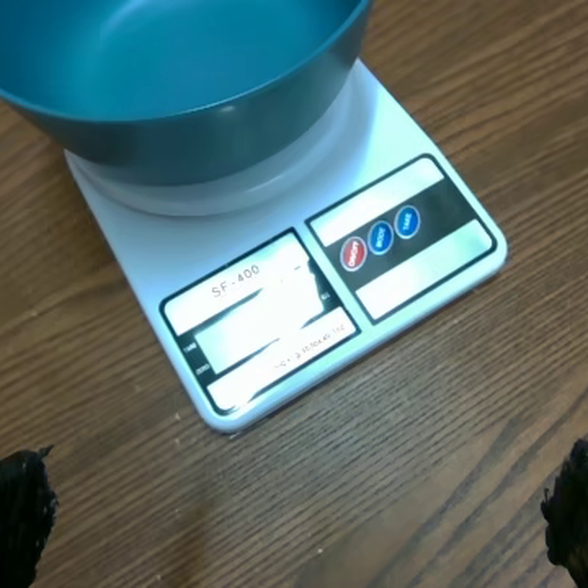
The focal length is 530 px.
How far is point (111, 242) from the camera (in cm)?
23.6
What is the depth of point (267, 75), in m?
0.245
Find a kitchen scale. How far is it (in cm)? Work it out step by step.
Position in the image: (293, 258)
Edges: (139, 299), (432, 141)
Size in pixels = sqrt((432 - 139)^2 + (299 - 141)^2) = 333 px
Actual size: about 15.1 cm
Depth = focal length * actual size / size in pixels = 530 * 15.1 / 333 = 24.0 cm
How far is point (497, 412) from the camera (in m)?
0.220
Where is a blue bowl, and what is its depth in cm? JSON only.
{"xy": [172, 87], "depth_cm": 24.7}
